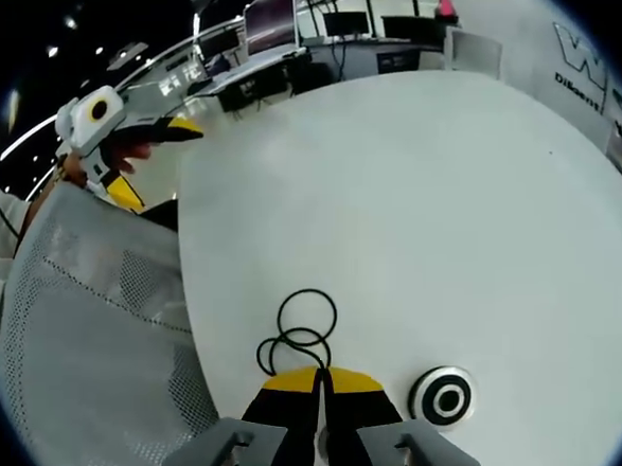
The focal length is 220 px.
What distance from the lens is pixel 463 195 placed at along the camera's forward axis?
7.39 inches

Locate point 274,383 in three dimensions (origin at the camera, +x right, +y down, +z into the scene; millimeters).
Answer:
(-16, 63, 78)

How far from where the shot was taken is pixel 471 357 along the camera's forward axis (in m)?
0.104

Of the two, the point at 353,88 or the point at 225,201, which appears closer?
the point at 225,201

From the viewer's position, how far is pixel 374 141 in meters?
0.273

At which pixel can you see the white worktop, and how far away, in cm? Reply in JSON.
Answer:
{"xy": [458, 199], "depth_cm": 18.6}

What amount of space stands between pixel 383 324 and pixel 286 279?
0.272 feet

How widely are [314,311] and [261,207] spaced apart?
0.132 m

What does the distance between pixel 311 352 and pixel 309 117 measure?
37.2 centimetres

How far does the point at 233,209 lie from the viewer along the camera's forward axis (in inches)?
9.78

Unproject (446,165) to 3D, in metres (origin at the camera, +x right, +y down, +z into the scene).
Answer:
(0.156, -0.083, 0.219)

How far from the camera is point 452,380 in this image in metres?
0.086

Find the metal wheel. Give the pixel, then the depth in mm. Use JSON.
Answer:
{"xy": [444, 396], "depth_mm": 82}

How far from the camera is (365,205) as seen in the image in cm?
20.5

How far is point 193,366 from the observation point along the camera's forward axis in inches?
6.42

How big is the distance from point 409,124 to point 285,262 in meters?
0.278

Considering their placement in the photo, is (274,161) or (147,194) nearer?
(274,161)

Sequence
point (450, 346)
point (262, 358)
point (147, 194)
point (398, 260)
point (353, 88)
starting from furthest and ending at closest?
point (147, 194)
point (353, 88)
point (398, 260)
point (262, 358)
point (450, 346)

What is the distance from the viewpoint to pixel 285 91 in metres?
3.018
